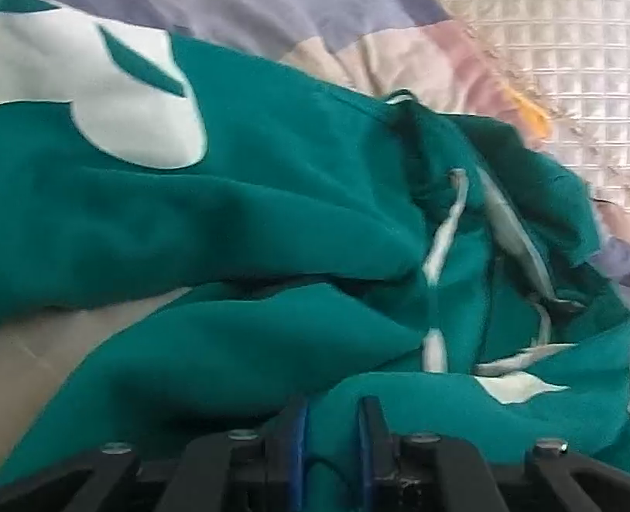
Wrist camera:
greater camera distance (the point at (204,462), the point at (340,299)):
The point at (340,299)
the point at (540,63) ↔ the point at (48,332) distance:
115 cm
depth of the point at (48,332):
24 cm
